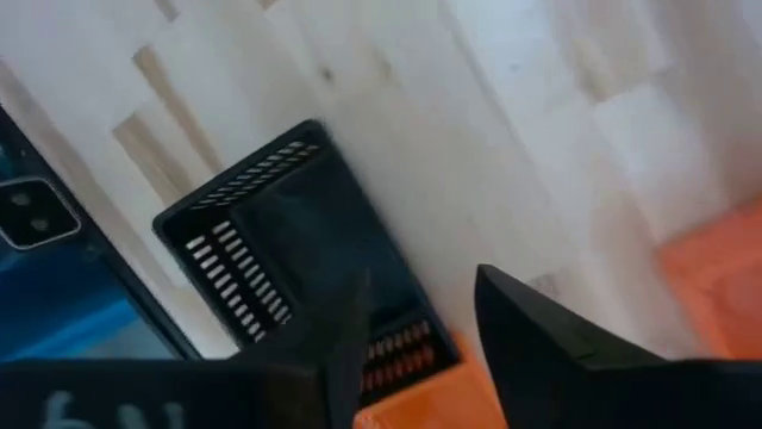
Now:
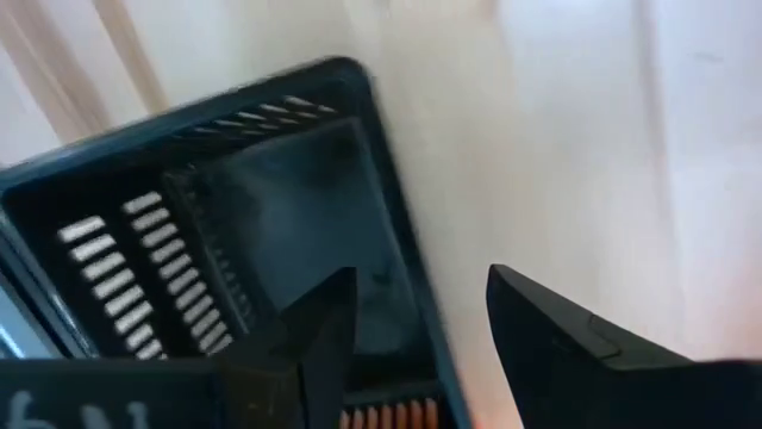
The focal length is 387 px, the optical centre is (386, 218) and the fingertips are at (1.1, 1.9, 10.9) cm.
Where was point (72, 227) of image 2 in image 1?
[191, 241]
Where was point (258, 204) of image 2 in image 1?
[286, 218]
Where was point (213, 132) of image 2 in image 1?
[247, 178]
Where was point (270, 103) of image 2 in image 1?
[272, 155]
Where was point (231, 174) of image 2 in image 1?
[267, 201]
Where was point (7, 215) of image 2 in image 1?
[165, 236]
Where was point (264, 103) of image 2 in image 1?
[269, 155]
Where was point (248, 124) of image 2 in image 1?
[263, 170]
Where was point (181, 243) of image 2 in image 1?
[246, 249]
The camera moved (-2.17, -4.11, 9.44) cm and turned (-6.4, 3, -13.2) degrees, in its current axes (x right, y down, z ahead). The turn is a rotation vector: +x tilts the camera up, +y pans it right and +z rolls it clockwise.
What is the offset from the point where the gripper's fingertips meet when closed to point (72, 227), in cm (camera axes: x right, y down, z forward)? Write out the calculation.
Match in image 1: (191, 241)
Lens distortion: small
With the camera's turn undone = (191, 241) rotated by (6.4, -3, 13.2) degrees = (169, 149)
Disparity in x = 169 - 72 = 97 px
Pixels from centre = 169 - 386 = -217 px
Depth = (focal length * move right - pixels from centre * move ahead) / disparity = (387 * (-2.17) - (-217) * 9.44) / 97 = (-839.79 - (-2048.48)) / 97 = 1208.69 / 97 = 12.5 cm
Right of the camera ≈ -10.3 cm
Down from the camera ≈ 0.3 cm
Offset = (right, down, depth) - fingertips = (-10.3, 0.3, 12.5) - (1.1, 1.9, 10.9) = (-11.4, -1.6, 1.6) cm
If I closed now, would that point be between the fingertips? no
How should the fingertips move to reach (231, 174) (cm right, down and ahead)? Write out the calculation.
Match in image 1: (267, 201)
Lens distortion: small
With the camera's turn undone = (267, 201) rotated by (6.4, -3, 13.2) degrees = (255, 127)
Disparity in y = 127 - 174 = -47 px
Pixels from centre = 127 - 218 = -91 px
Depth = (focal length * move down - pixels from centre * move ahead) / disparity = (387 * (-4.11) - (-91) * 9.44) / (-47) = (-1590.57 - (-859.04)) / (-47) = -731.53 / (-47) = 15.6 cm
Right of the camera = (x - centre x) * depth / focal length = (231 - 386) * 15.6 / 387 = -6.2 cm
Down from the camera = (y - centre y) * depth / focal length = (174 - 218) * 15.6 / 387 = -1.8 cm
Offset = (right, down, depth) - fingertips = (-6.2, -1.8, 15.6) - (1.1, 1.9, 10.9) = (-7.3, -3.7, 4.7) cm
If I closed now, would that point be between the fingertips? no
